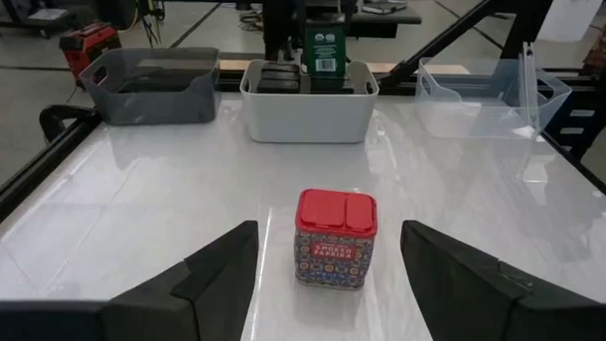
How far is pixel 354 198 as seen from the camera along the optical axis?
0.271 m

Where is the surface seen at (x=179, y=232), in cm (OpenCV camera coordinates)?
(-13.3, 6.6, 34.4)

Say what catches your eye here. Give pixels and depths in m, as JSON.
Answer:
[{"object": "red spice tin", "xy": [336, 239], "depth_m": 0.251}]

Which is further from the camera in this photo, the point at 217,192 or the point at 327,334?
the point at 217,192

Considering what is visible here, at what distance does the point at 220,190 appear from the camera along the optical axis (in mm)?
398

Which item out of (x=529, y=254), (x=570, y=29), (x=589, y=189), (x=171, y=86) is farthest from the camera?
(x=570, y=29)

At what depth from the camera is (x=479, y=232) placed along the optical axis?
1.157 feet

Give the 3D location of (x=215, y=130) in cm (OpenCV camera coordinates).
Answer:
(-13.9, -6.2, 50.8)

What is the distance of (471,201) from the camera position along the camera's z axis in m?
0.392

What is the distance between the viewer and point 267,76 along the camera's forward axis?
46.7 centimetres

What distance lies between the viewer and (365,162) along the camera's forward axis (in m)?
0.450

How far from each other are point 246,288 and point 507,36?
0.686m

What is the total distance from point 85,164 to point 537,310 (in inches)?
20.04

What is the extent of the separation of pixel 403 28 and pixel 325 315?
2.892 ft

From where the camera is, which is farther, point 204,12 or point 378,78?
point 204,12

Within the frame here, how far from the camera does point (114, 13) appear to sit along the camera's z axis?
10.577 ft

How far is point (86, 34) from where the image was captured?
247.2 cm

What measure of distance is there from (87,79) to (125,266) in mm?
317
